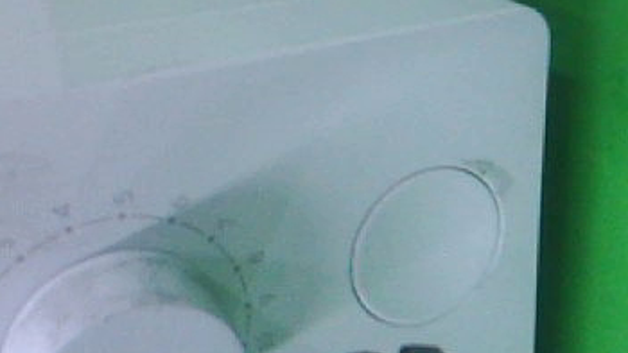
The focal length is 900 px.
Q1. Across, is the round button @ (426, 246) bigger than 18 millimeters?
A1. yes

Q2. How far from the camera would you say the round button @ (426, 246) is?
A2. 6.7 inches

